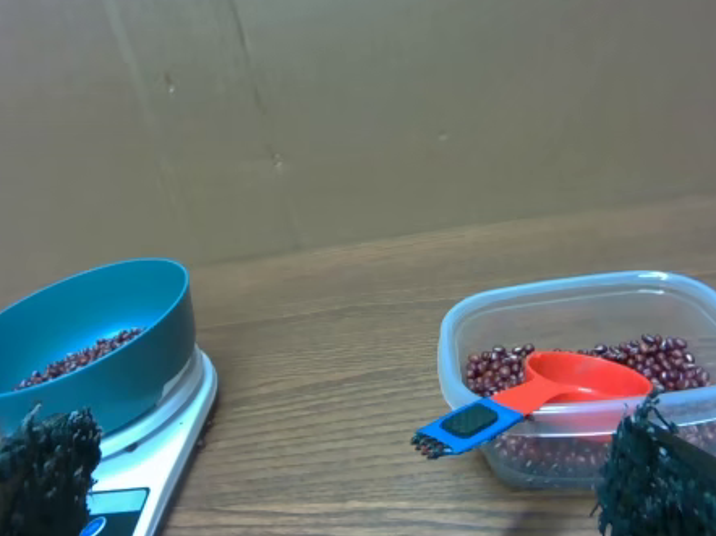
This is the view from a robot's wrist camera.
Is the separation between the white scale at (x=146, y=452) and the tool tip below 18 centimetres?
no
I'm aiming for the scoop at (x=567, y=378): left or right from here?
Right, as far as I can tell.
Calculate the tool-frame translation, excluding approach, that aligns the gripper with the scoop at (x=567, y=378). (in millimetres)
It's 113 millimetres right and 109 millimetres down in the gripper's frame.
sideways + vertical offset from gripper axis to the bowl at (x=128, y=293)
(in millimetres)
The sideways and vertical offset from the gripper's axis to the bowl at (x=128, y=293) is 196 millimetres left and 148 millimetres down.
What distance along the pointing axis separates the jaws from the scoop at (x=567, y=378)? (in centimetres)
15.7 centimetres in the pointing direction.
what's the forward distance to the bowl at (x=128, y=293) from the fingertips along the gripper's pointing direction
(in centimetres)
31.6 centimetres along the approach axis.
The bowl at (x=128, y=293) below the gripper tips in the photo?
No.
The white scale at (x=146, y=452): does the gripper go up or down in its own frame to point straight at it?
Shift down.
